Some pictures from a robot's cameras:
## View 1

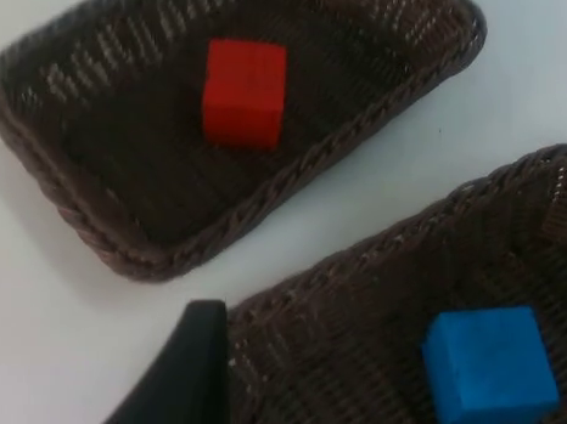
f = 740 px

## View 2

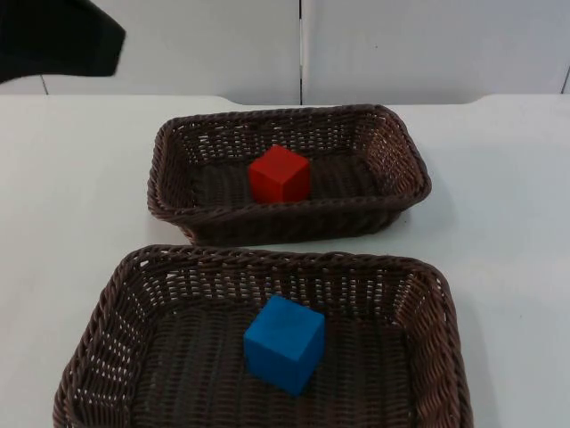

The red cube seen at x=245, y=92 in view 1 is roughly 4.9 cm across.
